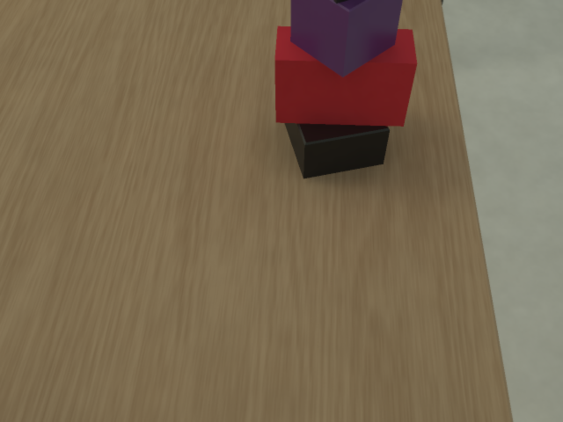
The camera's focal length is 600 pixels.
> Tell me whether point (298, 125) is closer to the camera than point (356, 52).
No
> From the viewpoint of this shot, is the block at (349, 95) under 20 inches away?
Yes
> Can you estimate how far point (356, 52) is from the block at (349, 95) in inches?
1.5 inches
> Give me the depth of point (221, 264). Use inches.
14.3 inches
